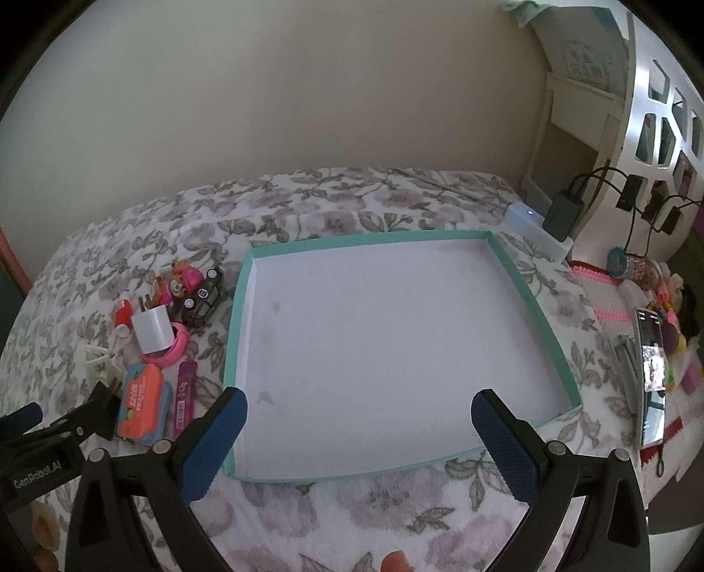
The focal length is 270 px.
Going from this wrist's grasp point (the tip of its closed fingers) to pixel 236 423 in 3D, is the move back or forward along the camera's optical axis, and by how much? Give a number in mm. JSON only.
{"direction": "back", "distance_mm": 39}

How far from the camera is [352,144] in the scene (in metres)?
0.464

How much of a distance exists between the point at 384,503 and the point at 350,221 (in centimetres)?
31.7

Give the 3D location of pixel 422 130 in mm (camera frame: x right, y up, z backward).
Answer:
(131, 359, -442)

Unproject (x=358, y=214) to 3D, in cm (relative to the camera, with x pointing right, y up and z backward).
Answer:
(0.2, 12.7, -34.6)

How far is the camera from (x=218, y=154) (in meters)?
0.447

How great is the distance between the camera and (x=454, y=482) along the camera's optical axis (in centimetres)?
16.4

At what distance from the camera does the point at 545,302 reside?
265 millimetres

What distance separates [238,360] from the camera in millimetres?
217

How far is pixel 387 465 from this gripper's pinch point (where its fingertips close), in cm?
9.3

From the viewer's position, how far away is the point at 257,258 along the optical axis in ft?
0.929

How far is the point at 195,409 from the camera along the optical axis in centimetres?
20.0

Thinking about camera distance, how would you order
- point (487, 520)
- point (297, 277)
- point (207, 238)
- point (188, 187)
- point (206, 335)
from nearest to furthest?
point (487, 520) → point (206, 335) → point (297, 277) → point (207, 238) → point (188, 187)

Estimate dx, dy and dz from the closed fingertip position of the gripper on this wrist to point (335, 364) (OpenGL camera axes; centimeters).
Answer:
(-1.9, -1.0, -9.7)

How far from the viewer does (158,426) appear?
0.546 feet

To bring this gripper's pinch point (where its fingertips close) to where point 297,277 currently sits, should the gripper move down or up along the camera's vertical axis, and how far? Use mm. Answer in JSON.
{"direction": "up", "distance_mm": 71}

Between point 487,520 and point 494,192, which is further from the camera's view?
point 494,192

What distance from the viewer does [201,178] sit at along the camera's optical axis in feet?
1.566

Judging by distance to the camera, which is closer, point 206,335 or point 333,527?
point 333,527

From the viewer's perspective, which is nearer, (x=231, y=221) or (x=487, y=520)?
(x=487, y=520)

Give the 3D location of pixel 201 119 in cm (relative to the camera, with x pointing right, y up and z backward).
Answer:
(-31.8, 39.0, -38.3)

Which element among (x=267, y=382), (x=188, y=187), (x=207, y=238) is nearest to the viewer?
(x=267, y=382)

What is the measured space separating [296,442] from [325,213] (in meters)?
0.283

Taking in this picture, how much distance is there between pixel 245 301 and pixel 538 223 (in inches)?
15.83

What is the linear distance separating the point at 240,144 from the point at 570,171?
2.281 ft

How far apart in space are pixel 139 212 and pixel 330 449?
0.626 metres

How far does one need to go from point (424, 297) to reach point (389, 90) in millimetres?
416
